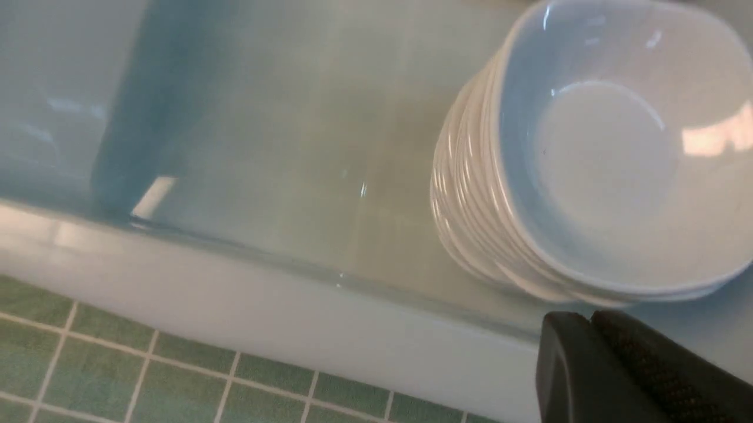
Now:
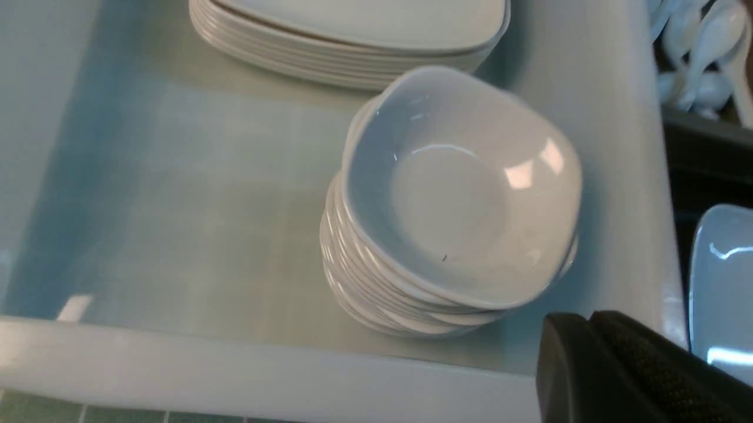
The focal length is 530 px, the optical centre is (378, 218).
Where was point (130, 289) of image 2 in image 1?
[214, 184]
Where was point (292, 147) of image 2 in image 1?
[407, 50]
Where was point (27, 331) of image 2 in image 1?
[107, 239]
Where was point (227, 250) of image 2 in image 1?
[320, 159]
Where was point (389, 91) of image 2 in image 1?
[564, 5]
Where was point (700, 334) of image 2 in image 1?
out of view
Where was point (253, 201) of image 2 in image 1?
[355, 107]
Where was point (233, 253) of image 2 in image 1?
[326, 163]
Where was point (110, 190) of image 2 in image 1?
[204, 69]
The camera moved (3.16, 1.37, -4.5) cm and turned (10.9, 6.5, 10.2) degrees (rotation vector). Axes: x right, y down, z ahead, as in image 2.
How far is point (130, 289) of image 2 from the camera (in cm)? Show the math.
In image 1: (214, 184)
Lens distortion: small
Corrected for the turn = (214, 184) rotated by (-10.9, -6.5, -10.2) degrees = (149, 323)
Disparity in y = 323 - 289 = 34 px
Pixels from centre = 323 - 218 = 105 px
Depth = (focal length · move down - pixels from centre · move ahead) / disparity = (530 · 1.37 - 105 · (-4.5)) / 34 = (726.1 - (-472.5)) / 34 = 1198.6 / 34 = 35.3 cm
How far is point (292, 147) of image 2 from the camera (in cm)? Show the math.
In image 1: (407, 50)
Lens distortion: small
Corrected for the turn = (407, 50) rotated by (-10.9, -6.5, -10.2) degrees = (327, 158)
Disparity in x = 327 - 292 = 35 px
Pixels from centre = 327 - 378 = -51 px
Depth = (focal length · move right - pixels from centre · move ahead) / disparity = (530 · 3.16 - (-51) · (-4.5)) / 35 = (1674.8 - 229.5) / 35 = 1445.3 / 35 = 41.3 cm
